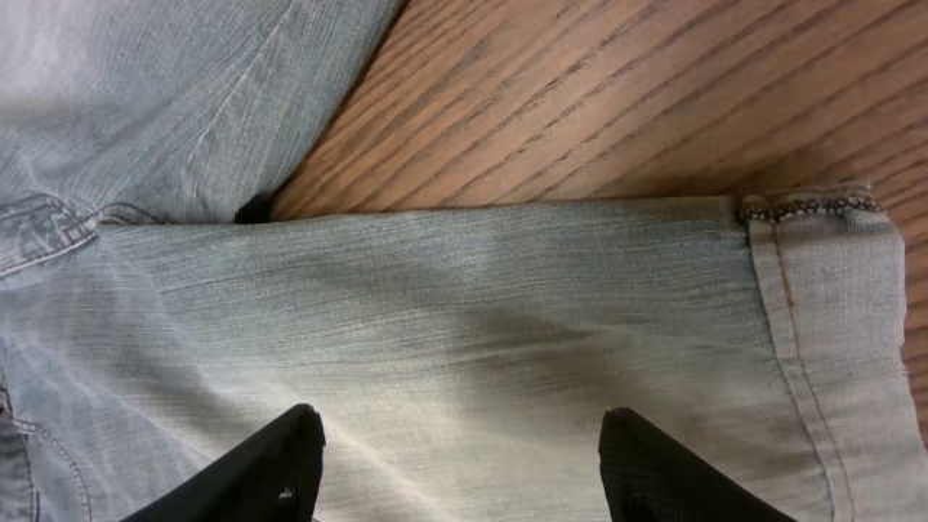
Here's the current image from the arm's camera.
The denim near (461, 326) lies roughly 0.099 m from the fingertips.
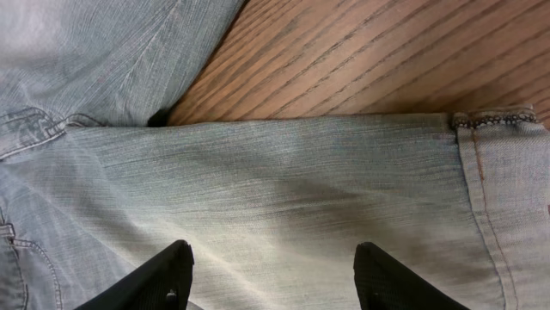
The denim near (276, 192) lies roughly 0.097 m from the fingertips.
